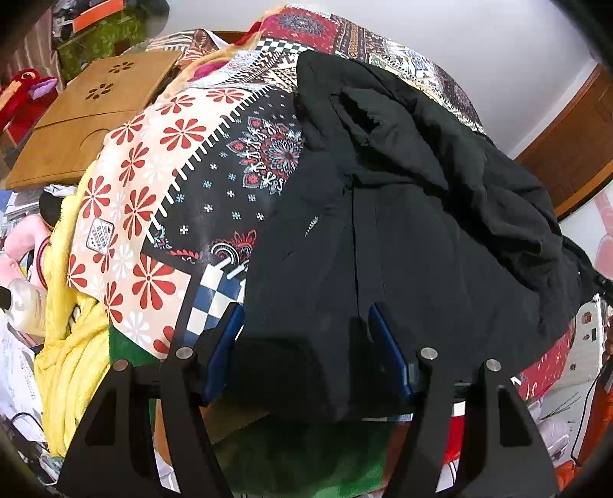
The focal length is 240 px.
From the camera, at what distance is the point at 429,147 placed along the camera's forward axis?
225mm

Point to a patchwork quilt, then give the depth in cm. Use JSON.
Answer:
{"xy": [184, 161], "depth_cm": 15.8}

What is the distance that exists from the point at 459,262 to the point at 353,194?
0.358 feet

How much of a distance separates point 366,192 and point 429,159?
9.0 centimetres

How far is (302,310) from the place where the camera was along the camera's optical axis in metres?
0.137

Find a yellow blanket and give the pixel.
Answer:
(73, 345)

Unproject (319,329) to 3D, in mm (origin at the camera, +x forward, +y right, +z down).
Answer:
(133, 7, 48)

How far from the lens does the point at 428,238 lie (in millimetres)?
179

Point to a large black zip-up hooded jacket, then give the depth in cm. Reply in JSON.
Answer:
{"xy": [422, 215], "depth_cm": 19.0}

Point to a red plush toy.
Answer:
(19, 96)

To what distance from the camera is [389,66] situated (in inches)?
17.89

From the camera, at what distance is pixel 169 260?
13.7cm

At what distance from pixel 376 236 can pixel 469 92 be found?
1.876 m

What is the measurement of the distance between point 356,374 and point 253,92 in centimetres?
28.8

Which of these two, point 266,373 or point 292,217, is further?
point 292,217

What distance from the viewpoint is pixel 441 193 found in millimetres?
209

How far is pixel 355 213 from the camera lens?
7.11 inches

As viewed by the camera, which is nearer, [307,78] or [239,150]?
[239,150]

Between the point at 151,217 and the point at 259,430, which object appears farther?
the point at 151,217

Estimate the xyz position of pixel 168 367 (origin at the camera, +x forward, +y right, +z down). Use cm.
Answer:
(6.3, -4.8, 4.1)

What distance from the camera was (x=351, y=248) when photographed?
167mm

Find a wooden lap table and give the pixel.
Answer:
(92, 111)
